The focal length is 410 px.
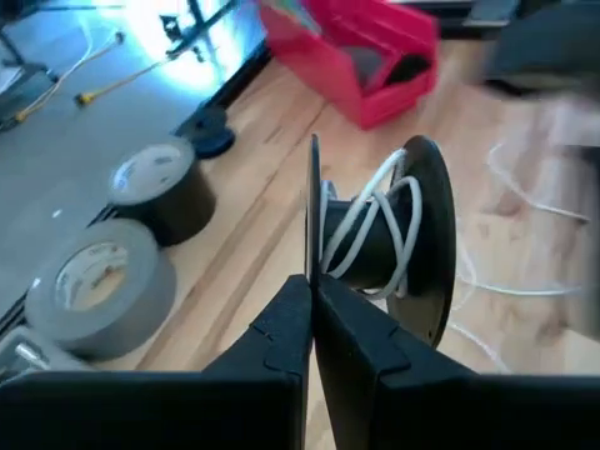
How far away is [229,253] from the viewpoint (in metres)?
0.426

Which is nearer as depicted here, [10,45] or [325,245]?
[325,245]

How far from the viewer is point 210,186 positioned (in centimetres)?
47.3

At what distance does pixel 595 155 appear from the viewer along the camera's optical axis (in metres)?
0.170

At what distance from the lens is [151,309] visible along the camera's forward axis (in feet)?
1.201

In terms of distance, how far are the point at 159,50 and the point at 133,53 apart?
23.3cm

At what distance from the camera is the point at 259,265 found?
0.407 m

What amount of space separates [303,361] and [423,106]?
508 mm

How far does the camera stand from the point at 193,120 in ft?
1.786

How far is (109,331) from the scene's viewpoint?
34.1cm

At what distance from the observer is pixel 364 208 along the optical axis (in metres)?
0.133

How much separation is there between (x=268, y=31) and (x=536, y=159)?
1.400 ft

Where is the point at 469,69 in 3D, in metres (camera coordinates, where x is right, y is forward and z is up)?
(0.222, 0.553, 0.205)

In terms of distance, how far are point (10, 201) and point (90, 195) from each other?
1.685ft

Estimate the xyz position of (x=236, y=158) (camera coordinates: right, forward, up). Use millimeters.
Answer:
(-84, 526, 87)

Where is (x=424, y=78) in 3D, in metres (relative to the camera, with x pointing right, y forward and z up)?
(0.141, 0.476, 0.168)

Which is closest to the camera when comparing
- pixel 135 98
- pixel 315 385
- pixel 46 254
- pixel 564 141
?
pixel 315 385

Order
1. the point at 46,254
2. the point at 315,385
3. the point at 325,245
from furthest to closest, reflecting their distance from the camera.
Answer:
1. the point at 46,254
2. the point at 315,385
3. the point at 325,245

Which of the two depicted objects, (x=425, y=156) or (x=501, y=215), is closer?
(x=425, y=156)

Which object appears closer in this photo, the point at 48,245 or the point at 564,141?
the point at 564,141

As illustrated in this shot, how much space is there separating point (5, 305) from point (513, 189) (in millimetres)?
1876

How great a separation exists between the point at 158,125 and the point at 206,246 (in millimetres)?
2005

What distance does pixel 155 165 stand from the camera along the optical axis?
17.61 inches
